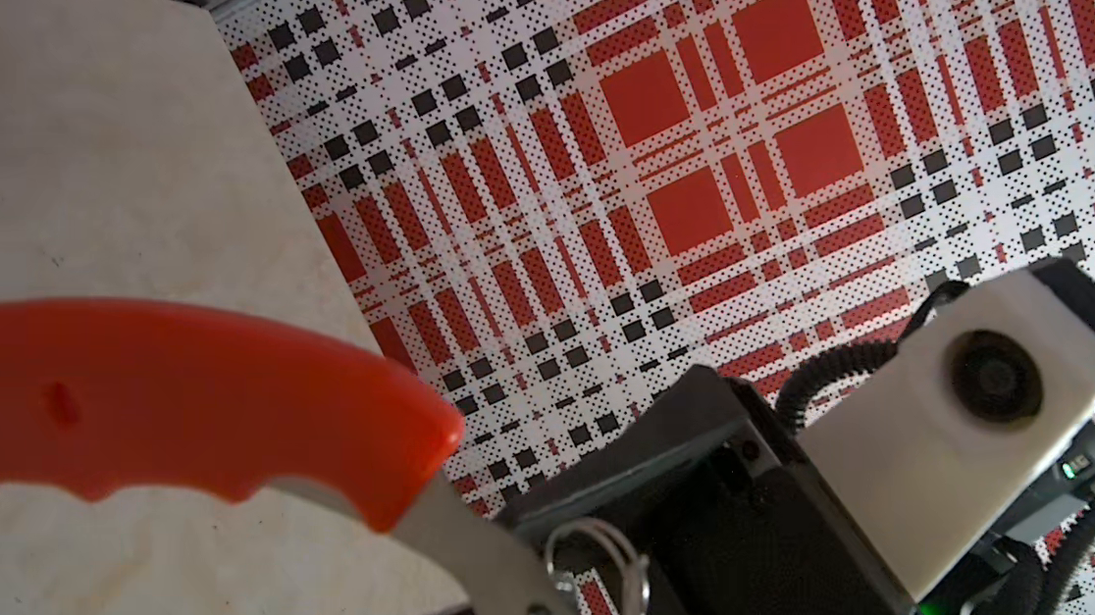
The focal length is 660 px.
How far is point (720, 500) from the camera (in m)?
0.18
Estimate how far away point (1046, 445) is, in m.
0.14
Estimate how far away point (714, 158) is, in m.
0.67
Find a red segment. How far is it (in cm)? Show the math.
Position in the image: (776, 29)
Endpoints: (743, 48), (812, 17)
Span in pixels = sqrt((812 - 743)^2 + (48 - 17)^2) = 76 px
Real span ≈ 7.1 cm
Depth = focal length * real span / span in pixels = 660 * 7.1 / 76 = 61.7 cm
